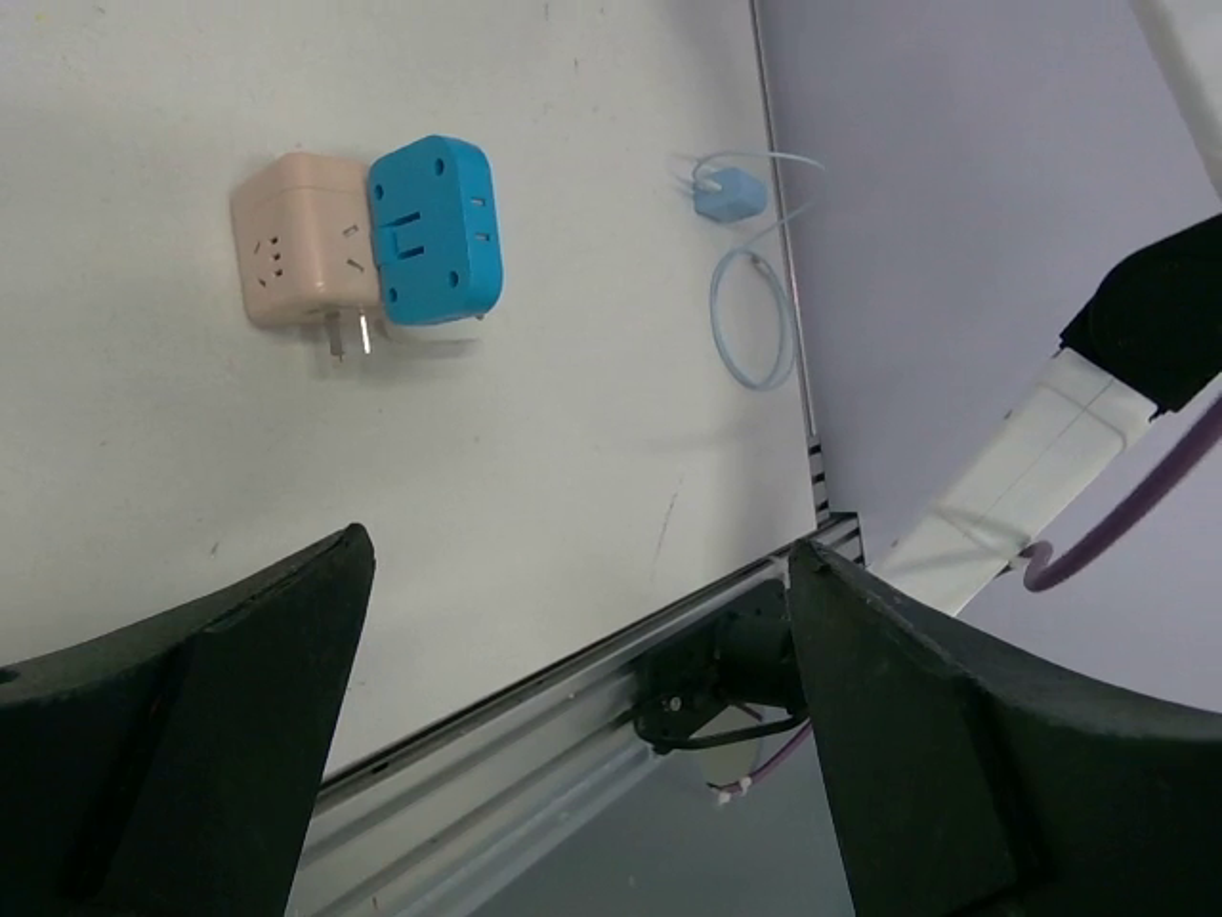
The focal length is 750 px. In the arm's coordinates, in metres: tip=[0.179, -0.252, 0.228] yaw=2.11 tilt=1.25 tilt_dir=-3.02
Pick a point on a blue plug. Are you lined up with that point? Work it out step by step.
Blue plug: at (430, 190)
Where the gripper would land if lowered vertically: (155, 563)
Gap right in the picture ≈ 0.040 m
Gap up in the picture ≈ 0.135 m
Picture right, in the arm's axes = (cos(yaw), sin(yaw)) = (cos(2.11), sin(2.11)) = (-0.513, 0.858)
Picture up, in the arm's axes = (-sin(yaw), cos(yaw)) = (-0.858, -0.513)
Move = gap right · picture right + gap up · picture up = 0.040 · (-0.513, 0.858) + 0.135 · (-0.858, -0.513) = (-0.136, -0.035) m
Target = tip + move = (0.179, -0.252) + (-0.136, -0.035) = (0.043, -0.287) m
Length of the move = √((-0.136)² + (-0.035)²) = 0.140 m
Lined up (within 0.02 m)? 0.140 ≥ 0.02, so no
